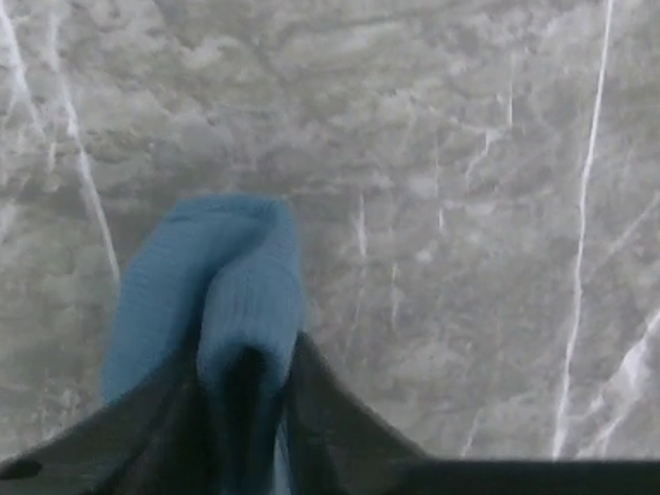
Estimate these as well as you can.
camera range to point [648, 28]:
0.222 meters
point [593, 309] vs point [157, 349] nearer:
point [157, 349]
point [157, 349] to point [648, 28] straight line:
0.181 meters
